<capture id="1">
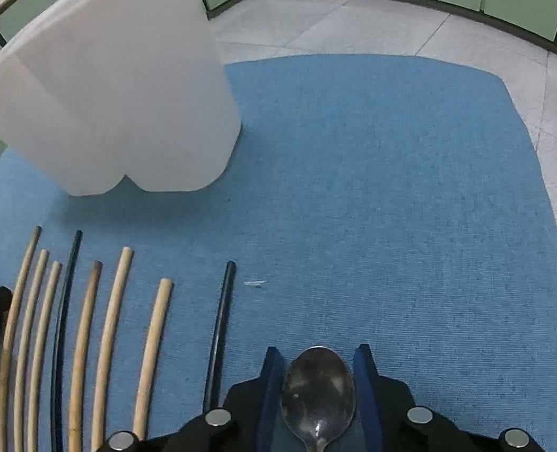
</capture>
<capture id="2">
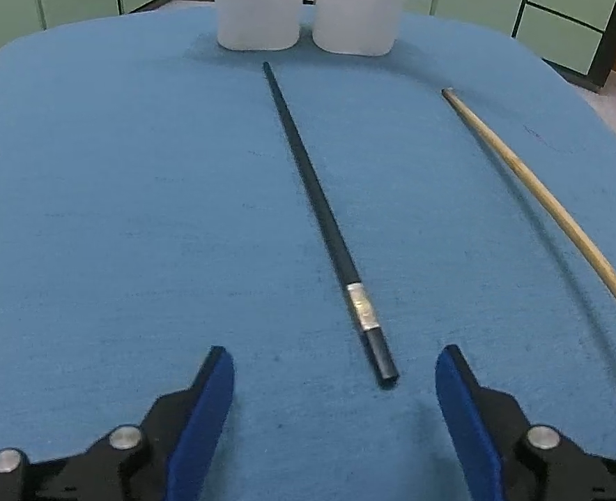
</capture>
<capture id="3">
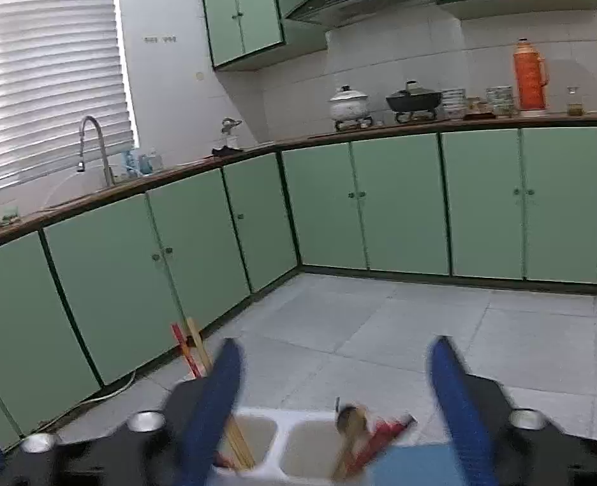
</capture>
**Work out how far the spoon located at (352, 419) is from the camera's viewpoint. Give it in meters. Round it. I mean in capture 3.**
0.30 metres.

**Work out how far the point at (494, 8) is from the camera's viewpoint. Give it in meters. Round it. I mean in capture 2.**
1.45 metres.

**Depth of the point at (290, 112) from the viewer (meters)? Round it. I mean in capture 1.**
0.19 metres.

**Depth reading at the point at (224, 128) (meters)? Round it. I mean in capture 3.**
2.43 metres.

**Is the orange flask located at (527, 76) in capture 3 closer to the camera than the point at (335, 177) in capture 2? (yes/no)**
No.

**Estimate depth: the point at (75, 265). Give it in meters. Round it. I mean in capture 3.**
1.32 metres.

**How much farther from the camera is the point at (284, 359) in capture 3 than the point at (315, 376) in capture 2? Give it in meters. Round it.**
1.38 metres.

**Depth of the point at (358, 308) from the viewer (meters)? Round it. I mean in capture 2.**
0.15 metres.

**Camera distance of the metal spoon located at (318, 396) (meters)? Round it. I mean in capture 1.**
0.10 metres.

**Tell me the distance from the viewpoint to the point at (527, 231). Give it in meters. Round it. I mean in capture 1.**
0.12 metres.

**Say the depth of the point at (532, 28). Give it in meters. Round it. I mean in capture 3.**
1.56 metres.

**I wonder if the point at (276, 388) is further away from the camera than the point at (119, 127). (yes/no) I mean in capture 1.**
No.

